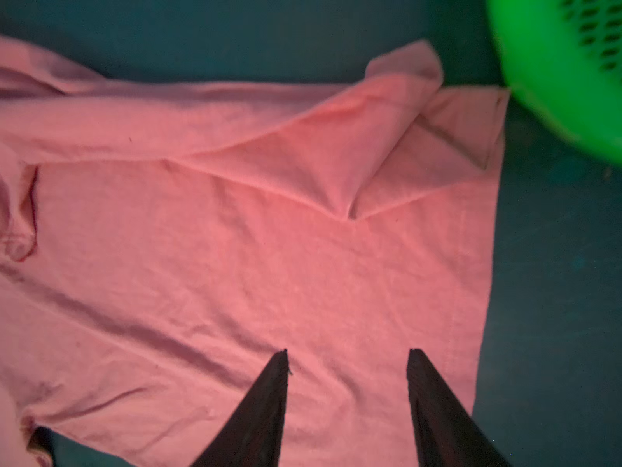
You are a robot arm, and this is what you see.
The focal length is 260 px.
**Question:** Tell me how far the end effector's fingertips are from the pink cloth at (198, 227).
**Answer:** 165 mm.

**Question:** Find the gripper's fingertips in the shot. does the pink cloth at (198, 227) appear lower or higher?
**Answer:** Higher.

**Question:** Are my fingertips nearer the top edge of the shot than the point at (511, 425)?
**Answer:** Yes.

